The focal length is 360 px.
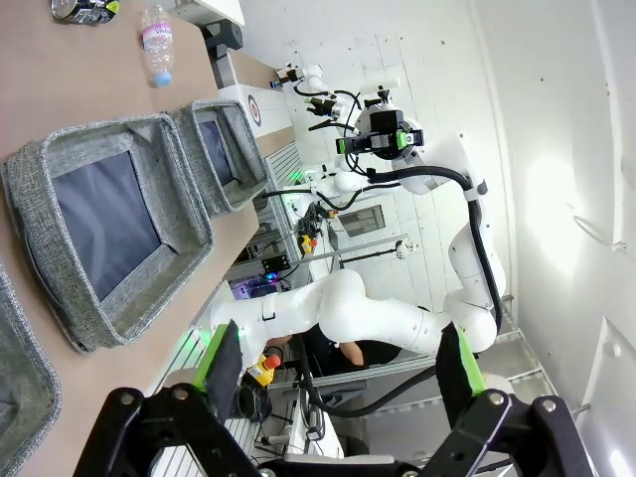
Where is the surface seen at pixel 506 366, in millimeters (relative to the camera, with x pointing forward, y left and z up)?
(3300, -1914, -1284)

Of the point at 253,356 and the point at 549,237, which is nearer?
the point at 253,356

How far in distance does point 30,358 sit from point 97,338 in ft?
0.35

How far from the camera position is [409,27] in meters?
3.03

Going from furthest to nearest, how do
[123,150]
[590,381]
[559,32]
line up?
[590,381], [559,32], [123,150]

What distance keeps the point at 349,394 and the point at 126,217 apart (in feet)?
7.87

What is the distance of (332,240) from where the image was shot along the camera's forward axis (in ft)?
9.59

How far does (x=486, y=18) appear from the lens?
2.67 m

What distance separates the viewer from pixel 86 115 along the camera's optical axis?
0.39 meters

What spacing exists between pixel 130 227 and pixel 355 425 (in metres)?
3.02

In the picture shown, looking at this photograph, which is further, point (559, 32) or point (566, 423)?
point (559, 32)

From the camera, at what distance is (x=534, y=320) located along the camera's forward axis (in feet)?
10.99

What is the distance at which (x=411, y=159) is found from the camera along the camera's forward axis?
0.73 m

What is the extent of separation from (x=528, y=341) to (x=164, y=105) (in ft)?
13.65

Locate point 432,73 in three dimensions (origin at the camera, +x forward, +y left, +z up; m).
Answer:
(3.170, -1.076, 1.666)

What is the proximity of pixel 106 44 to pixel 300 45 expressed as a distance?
3.21 meters

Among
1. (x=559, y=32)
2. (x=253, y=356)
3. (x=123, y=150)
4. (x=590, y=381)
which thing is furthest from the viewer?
(x=590, y=381)

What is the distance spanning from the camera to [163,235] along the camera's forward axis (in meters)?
0.53

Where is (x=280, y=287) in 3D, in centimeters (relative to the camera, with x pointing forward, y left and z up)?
(248.1, 29.1, -30.8)

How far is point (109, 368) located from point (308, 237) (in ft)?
5.77

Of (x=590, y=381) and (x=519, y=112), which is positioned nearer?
(x=590, y=381)

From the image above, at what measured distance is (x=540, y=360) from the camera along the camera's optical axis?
10.703ft

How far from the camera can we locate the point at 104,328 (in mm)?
291
